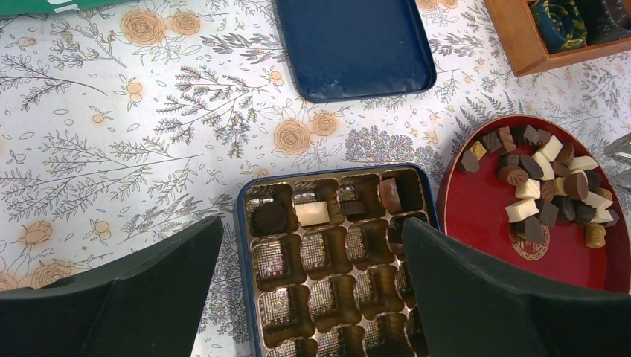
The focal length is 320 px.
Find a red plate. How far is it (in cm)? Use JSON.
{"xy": [474, 196], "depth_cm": 39.1}
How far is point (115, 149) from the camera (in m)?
0.28
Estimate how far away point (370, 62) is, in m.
0.39
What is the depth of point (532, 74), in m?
0.47
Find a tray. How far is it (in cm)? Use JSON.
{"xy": [356, 40], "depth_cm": 38.5}
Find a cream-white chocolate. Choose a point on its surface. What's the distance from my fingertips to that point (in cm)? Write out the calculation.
Where the fingertips would meet: pixel (312, 222), depth ≈ 14.9 cm
Cream-white chocolate: pixel (520, 210), depth ≈ 39.2 cm
Forward = object depth − fingertip depth = 39.2 − 14.9 = 24.3 cm
Right of the fingertips ≈ 25.3 cm
Down from the fingertips ≈ 1.6 cm
Total distance = √(forward² + right² + down²) = √(24.3² + 25.3² + 1.6²) = 35.1 cm
